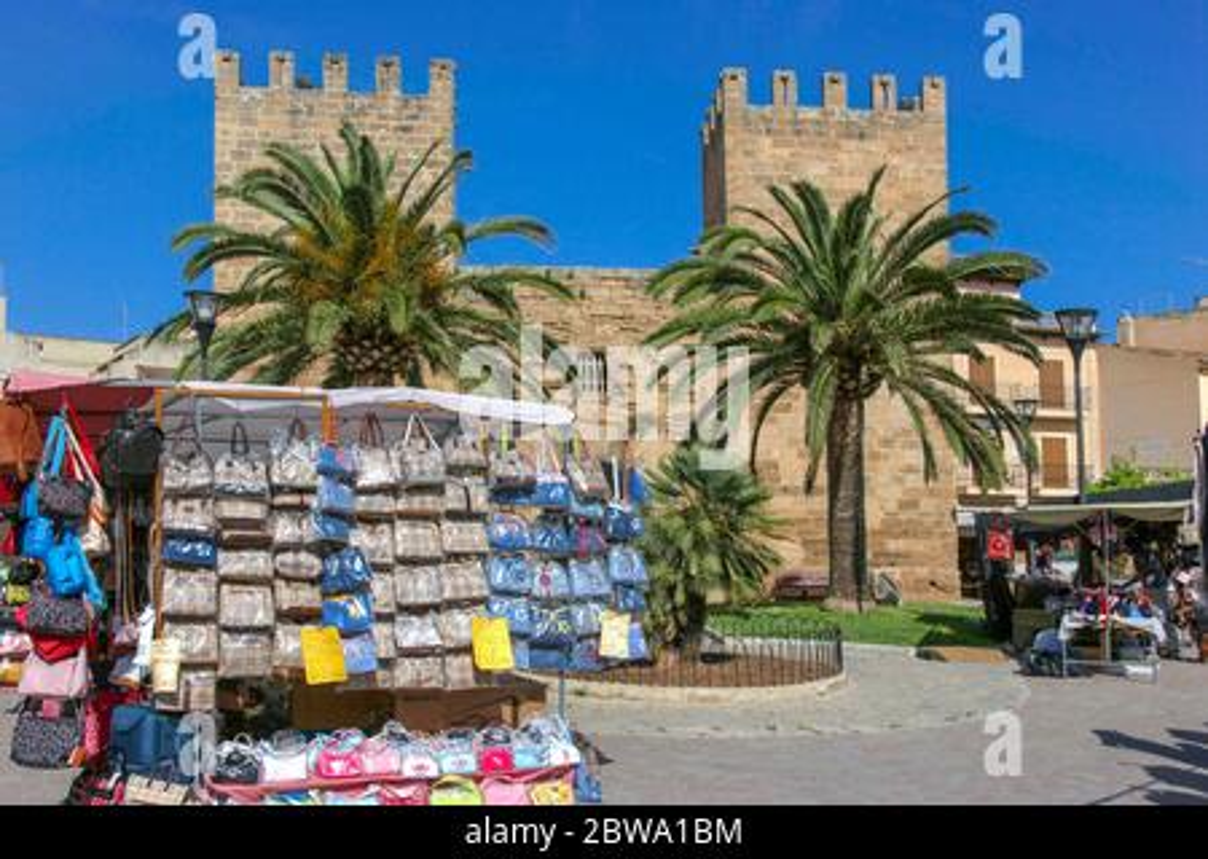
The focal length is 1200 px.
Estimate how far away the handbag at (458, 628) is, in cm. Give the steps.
Edge pixels: (456, 608), (456, 648)
True size ≈ 21.8 cm
Size in the image = 648 − 608 = 40 px
Depth = focal length × true size / size in the image = 1200 × 21.8 / 40 = 654.0 cm
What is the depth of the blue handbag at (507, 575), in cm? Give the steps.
Edge pixels: (487, 575), (533, 575)
True size ≈ 25.8 cm
Size in the image = 533 − 487 = 46 px
Depth = focal length × true size / size in the image = 1200 × 25.8 / 46 = 673.0 cm
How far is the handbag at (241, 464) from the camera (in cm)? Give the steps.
Edge pixels: (241, 422), (241, 496)
True size ≈ 37.4 cm
Size in the image = 496 − 422 = 74 px
Depth = focal length × true size / size in the image = 1200 × 37.4 / 74 = 606.5 cm
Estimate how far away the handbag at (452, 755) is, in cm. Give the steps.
Edge pixels: (455, 730), (455, 774)
True size ≈ 23.6 cm
Size in the image = 774 − 730 = 44 px
Depth = focal length × true size / size in the image = 1200 × 23.6 / 44 = 643.6 cm
